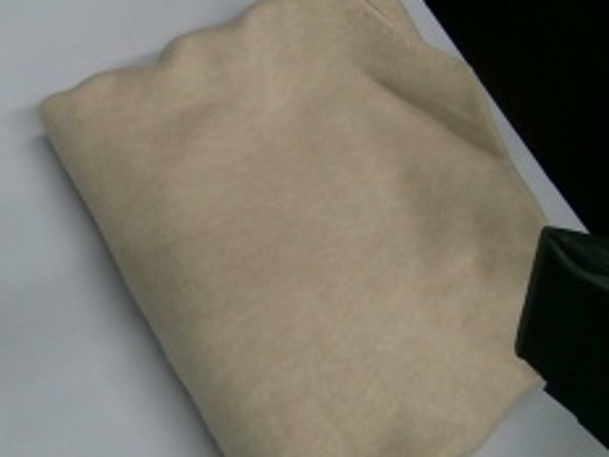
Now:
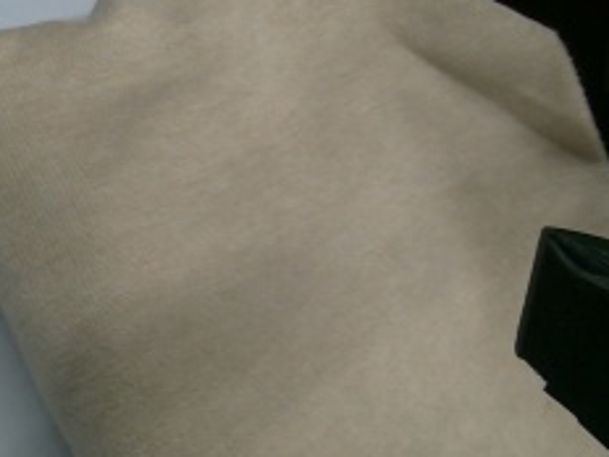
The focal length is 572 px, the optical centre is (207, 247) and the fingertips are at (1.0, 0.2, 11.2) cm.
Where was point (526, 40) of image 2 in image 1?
[451, 74]
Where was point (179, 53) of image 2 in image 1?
[216, 86]
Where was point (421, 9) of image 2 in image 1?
[380, 51]
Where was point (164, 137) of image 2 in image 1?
[207, 140]
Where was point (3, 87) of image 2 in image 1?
[109, 109]
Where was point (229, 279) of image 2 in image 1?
[246, 226]
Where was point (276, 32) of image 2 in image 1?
[280, 69]
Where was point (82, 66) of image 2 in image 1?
[156, 95]
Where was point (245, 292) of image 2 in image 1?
[256, 235]
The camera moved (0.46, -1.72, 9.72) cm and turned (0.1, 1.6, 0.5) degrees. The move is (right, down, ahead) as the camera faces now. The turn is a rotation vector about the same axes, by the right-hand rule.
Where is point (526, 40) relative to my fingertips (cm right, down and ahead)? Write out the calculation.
Same point in image 1: (451, 74)
Lens distortion: small
Without the rotation = (451, 74) rotated by (-0.1, -1.6, -0.5) degrees = (431, 75)
Disparity in x = 431 - 526 = -95 px
Pixels from centre = 431 - 207 = 224 px
Depth = (focal length × move right - pixels from centre × move ahead) / disparity = (572 × 0.46 - 224 × 9.72) / (-95) = (263.12 - 2177.28) / (-95) = -1914.16 / (-95) = 20.1 cm
Right of the camera ≈ 11.3 cm
Down from the camera ≈ -7.4 cm
Offset = (right, down, depth) - fingertips = (11.3, -7.4, 20.1) - (1.0, 0.2, 11.2) = (10.3, -7.6, 8.9) cm
Between the fingers? no
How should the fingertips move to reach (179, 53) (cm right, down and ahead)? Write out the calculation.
Same point in image 1: (216, 86)
Lens distortion: small
Without the rotation = (216, 86) rotated by (-0.1, -1.6, -0.5) degrees = (199, 87)
Disparity in y = 87 - 53 = 34 px
Pixels from centre = 87 - 247 = -160 px
Depth = (focal length × move down - pixels from centre × move ahead) / disparity = (572 × (-1.72) - (-160) × 9.72) / 34 = (-983.84 - (-1555.2)) / 34 = 571.36 / 34 = 16.8 cm
Right of the camera = (x - centre x) × depth / focal length = (179 - 207) × 16.8 / 572 = -0.8 cm
Down from the camera = (y - centre y) × depth / focal length = (53 - 247) × 16.8 / 572 = -5.7 cm
Offset = (right, down, depth) - fingertips = (-0.8, -5.7, 16.8) - (1.0, 0.2, 11.2) = (-1.8, -5.9, 5.6) cm
Between the fingers? no
